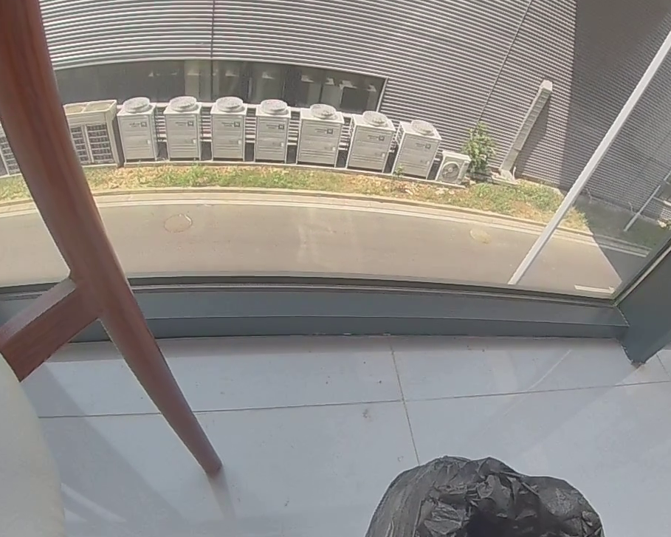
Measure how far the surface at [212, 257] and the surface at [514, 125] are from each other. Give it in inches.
The distance is about 20.9 in.
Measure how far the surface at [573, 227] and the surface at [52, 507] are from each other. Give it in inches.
The distance is about 39.8 in.
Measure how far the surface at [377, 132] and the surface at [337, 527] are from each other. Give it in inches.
The distance is about 22.0 in.
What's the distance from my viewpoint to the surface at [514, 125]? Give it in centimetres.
Close to 54.5 cm.
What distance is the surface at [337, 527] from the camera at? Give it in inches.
17.6 in or so.
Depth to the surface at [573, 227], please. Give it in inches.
About 27.2 in.
